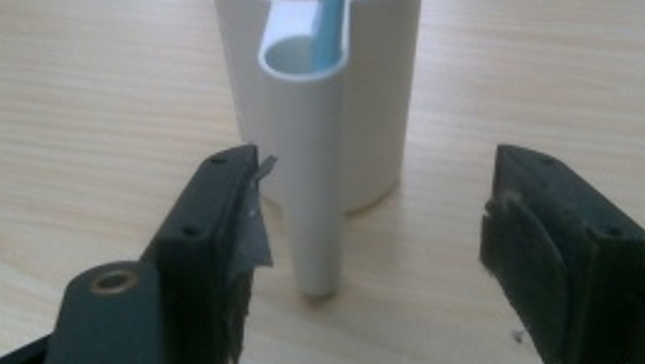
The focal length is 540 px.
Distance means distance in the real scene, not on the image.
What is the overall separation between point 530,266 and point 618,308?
0.015 metres

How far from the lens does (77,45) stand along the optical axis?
345mm

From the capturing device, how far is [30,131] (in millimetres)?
279

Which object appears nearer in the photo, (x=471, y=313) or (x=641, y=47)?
(x=471, y=313)

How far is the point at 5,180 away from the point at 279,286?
147 millimetres

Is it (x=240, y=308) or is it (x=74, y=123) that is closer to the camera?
(x=240, y=308)

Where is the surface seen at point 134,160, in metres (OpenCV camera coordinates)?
(-0.091, -0.010, 0.260)

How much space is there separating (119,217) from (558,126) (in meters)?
0.214

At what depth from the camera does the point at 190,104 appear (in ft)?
0.963

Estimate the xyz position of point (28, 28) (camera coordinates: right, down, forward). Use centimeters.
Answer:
(-20.5, -10.7, 36.7)

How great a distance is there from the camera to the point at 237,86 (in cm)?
19.8

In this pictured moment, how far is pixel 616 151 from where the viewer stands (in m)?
0.254

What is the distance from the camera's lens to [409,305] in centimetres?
19.7

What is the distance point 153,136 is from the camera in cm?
27.4

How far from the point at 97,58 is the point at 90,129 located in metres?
0.078

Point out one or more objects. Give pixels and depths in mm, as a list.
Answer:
- white cup [365, 50]: 170 mm

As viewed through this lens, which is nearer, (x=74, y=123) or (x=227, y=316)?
(x=227, y=316)

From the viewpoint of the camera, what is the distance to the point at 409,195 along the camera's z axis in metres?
0.237
